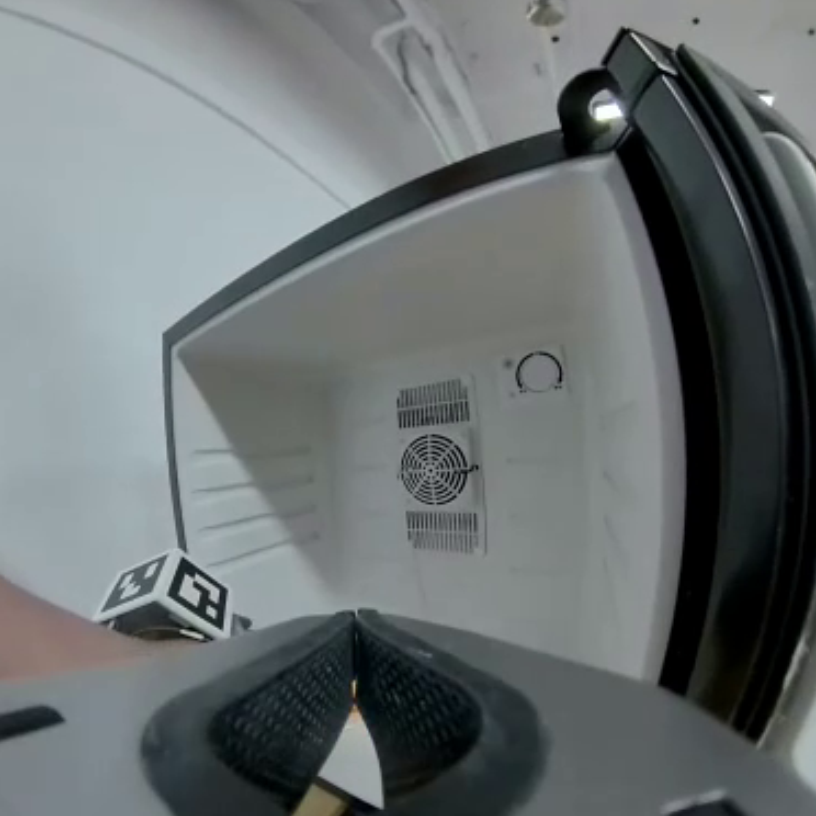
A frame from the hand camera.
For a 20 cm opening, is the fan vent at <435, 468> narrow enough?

Yes.

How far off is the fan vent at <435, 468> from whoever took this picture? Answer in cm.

35.3

